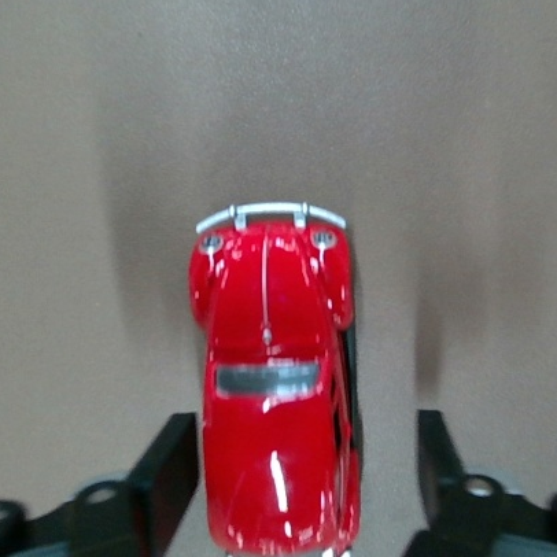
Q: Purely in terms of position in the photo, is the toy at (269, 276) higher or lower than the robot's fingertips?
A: higher
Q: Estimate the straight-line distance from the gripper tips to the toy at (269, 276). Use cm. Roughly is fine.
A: 6
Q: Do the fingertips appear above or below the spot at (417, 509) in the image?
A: above
